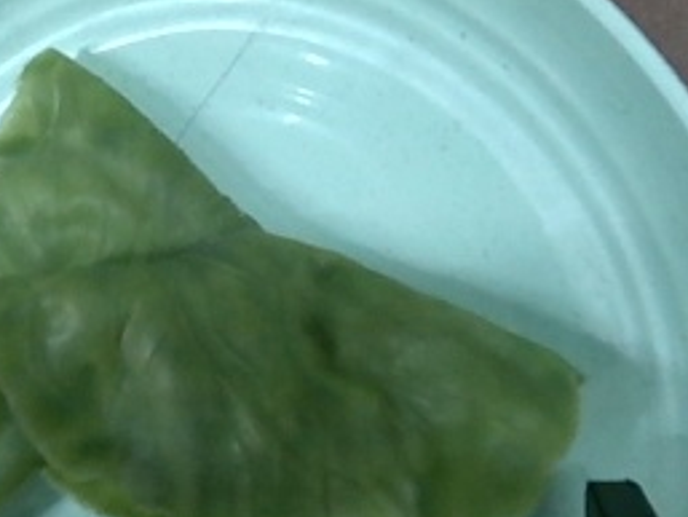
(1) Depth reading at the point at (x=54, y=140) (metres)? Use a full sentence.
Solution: The estimated depth of the point at (x=54, y=140) from the camera is 0.175 m.
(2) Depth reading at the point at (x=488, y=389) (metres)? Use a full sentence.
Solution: The estimated depth of the point at (x=488, y=389) from the camera is 0.153 m.
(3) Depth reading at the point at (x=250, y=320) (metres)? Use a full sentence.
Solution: The estimated depth of the point at (x=250, y=320) from the camera is 0.156 m.
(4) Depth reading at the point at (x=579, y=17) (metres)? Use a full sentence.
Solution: The estimated depth of the point at (x=579, y=17) from the camera is 0.143 m.
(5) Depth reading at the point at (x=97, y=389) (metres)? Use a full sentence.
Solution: The estimated depth of the point at (x=97, y=389) from the camera is 0.154 m.
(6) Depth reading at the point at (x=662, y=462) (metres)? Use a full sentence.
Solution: The estimated depth of the point at (x=662, y=462) from the camera is 0.159 m.
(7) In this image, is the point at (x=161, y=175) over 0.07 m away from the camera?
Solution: yes
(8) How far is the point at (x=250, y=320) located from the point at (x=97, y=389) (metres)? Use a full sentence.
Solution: The 3D distance between the point at (x=250, y=320) and the point at (x=97, y=389) comes to 0.024 m.
